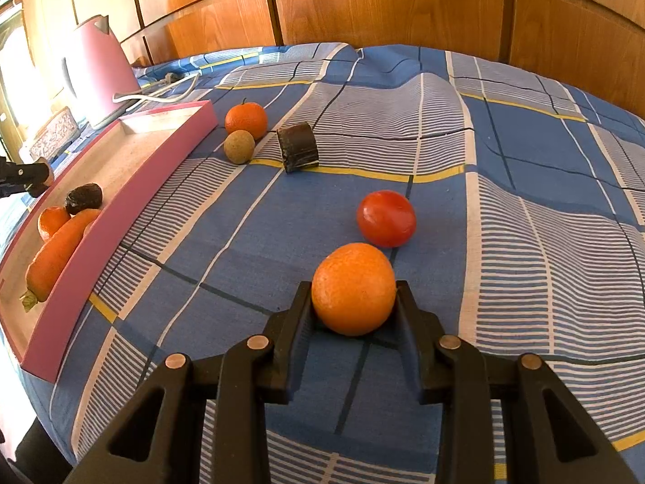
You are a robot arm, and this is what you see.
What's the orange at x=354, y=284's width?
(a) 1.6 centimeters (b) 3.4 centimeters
b
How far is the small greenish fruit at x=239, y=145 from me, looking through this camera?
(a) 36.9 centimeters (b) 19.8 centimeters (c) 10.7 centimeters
b
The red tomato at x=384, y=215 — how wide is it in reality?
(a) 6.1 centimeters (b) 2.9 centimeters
b
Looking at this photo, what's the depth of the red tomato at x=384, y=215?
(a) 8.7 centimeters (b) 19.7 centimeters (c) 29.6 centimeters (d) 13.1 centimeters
d
